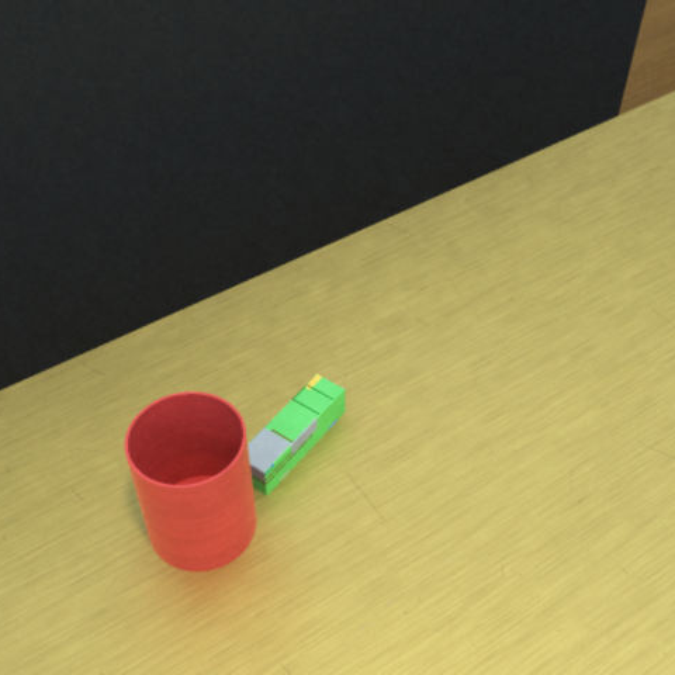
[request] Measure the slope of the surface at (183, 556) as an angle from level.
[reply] 90°
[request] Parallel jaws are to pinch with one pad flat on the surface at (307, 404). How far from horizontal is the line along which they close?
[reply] 90°
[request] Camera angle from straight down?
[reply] 44°
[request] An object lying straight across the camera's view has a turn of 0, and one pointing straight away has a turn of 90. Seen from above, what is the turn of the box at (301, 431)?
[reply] 54°
